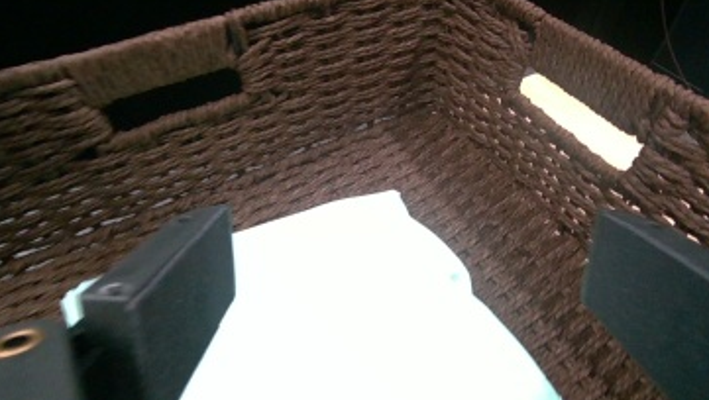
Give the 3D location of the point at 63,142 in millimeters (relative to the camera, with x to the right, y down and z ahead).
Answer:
(-159, -32, 236)

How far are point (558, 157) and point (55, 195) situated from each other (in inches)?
11.65

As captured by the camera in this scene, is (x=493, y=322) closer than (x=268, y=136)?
Yes

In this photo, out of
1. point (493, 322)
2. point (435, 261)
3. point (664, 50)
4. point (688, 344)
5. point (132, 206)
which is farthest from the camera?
point (664, 50)

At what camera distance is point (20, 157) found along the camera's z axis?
0.23 meters

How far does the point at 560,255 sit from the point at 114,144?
0.27m

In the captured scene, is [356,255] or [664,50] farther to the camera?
[664,50]

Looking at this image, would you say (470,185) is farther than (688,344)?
Yes

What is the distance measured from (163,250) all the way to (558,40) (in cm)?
21.5

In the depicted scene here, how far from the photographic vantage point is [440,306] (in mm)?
218

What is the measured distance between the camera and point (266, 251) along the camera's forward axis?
0.26 m

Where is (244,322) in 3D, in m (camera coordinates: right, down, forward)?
(-0.057, 0.064, 0.224)

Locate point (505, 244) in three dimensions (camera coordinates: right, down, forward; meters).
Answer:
(0.095, 0.028, 0.266)

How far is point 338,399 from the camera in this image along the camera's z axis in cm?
19.8

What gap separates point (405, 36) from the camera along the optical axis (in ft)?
0.96

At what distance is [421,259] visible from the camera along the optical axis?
235 millimetres

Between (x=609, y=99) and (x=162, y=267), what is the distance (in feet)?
0.69

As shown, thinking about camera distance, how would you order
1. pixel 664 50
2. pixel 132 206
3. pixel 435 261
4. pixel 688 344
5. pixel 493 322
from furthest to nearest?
pixel 664 50
pixel 132 206
pixel 435 261
pixel 493 322
pixel 688 344

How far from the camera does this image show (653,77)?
17.9 centimetres

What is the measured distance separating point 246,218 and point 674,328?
0.835 feet

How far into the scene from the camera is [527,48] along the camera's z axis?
0.771 feet

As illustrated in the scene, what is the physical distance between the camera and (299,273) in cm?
24.4

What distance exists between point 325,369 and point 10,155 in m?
0.20
